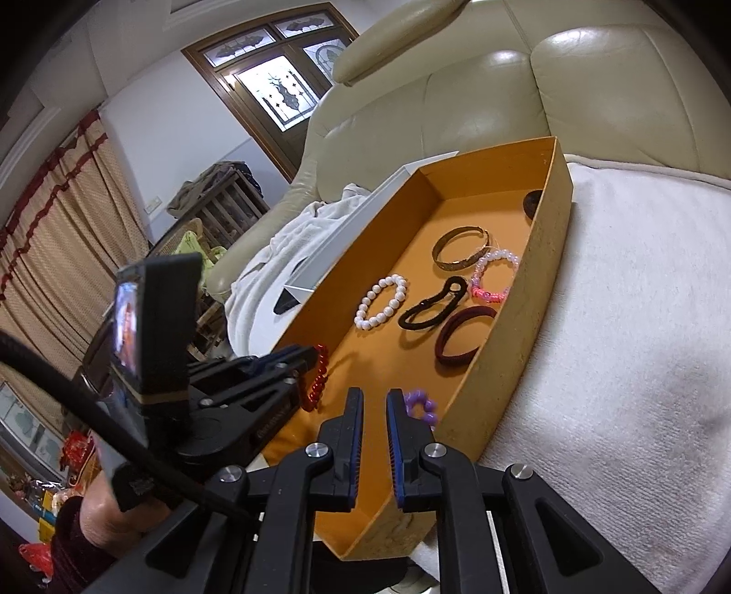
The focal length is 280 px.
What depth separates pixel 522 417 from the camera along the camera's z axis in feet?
0.464

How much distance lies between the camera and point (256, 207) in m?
1.845

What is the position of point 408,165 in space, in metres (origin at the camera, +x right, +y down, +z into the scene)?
(0.074, -0.306, 0.484)

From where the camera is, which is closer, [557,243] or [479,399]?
[479,399]

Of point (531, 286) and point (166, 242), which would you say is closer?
point (531, 286)

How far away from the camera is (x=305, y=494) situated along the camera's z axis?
0.199 feet

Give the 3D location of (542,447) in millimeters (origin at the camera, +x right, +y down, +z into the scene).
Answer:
(95, 69, 122)

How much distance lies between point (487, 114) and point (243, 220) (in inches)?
74.36

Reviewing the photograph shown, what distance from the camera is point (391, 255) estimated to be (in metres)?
0.328

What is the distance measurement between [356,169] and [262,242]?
0.362 metres

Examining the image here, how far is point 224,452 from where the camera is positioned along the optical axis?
9.6cm

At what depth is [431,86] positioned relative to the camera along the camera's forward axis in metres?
0.424

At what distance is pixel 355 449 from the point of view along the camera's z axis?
3.16 inches

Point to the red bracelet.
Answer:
[319, 377]

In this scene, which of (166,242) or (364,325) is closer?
(364,325)

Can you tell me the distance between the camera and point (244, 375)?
18.6 centimetres

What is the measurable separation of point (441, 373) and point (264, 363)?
0.128 m
